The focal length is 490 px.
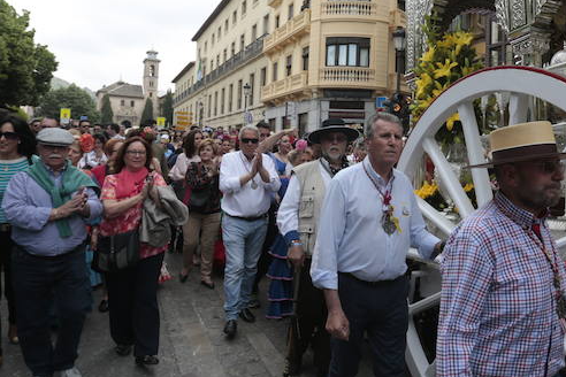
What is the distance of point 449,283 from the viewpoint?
5.22ft

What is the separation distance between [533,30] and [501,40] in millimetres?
8564

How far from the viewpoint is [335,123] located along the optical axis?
3.99m

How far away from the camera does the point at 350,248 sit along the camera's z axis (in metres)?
2.55

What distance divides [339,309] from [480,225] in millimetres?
1070

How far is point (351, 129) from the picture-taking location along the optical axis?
3988 millimetres

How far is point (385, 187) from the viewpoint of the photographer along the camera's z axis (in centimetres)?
259

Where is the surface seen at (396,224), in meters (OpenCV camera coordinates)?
(0.60, 0.18, 2.53)

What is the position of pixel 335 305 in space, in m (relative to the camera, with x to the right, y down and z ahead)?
(0.27, 0.57, 2.48)

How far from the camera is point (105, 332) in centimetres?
485

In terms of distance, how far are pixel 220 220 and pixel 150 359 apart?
105 inches

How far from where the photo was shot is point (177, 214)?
13.1ft

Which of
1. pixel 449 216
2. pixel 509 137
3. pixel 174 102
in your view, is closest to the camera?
pixel 509 137

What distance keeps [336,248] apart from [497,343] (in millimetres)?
1105

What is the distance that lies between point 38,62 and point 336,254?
101 feet

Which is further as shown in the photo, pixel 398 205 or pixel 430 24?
pixel 430 24

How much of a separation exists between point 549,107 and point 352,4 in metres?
20.1

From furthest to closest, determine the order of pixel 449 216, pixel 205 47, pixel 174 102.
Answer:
pixel 174 102
pixel 205 47
pixel 449 216

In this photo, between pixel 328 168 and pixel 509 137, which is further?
pixel 328 168

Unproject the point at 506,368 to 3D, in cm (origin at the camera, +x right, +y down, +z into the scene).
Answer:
(72, 58, 156)

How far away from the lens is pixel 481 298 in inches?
60.7

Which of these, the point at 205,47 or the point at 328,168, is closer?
the point at 328,168

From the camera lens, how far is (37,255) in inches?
142
